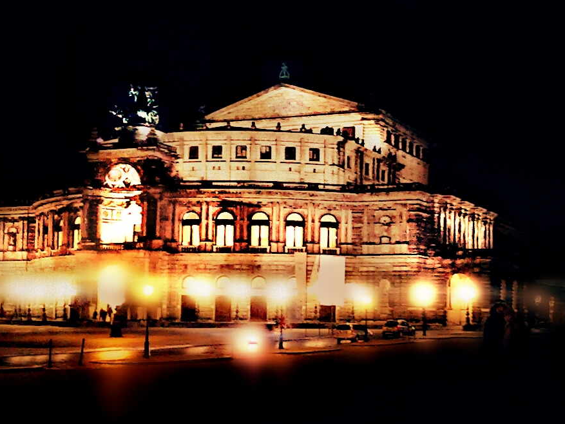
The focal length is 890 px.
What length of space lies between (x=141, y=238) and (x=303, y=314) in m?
16.1

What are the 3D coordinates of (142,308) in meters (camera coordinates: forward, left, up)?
(77.80, 12.38, -8.55)

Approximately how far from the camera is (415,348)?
50968 millimetres

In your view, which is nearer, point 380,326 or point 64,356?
point 64,356

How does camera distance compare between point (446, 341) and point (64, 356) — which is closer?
point (64, 356)

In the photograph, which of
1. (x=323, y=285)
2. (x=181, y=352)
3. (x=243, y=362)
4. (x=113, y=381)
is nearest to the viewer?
(x=113, y=381)

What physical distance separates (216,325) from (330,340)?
1979 cm

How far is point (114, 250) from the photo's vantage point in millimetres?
78992

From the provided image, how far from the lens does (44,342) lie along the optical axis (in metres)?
53.7

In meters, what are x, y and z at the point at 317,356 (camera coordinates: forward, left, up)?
(43.66, -1.72, -7.14)

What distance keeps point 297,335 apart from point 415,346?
13.3 m

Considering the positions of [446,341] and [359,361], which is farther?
[446,341]

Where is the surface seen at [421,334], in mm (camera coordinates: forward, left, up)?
(71417, -11203, -9886)

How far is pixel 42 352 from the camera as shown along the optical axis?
44.7 meters

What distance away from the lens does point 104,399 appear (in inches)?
938

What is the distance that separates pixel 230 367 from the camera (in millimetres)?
35605

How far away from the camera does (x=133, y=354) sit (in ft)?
142

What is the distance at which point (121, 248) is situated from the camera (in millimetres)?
79129

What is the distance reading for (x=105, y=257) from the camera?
7922cm

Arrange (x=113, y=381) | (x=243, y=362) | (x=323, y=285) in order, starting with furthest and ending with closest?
(x=323, y=285), (x=243, y=362), (x=113, y=381)

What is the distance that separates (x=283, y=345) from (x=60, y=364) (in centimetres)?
1741

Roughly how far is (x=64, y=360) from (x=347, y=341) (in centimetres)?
2440

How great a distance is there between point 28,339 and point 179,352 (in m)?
16.3
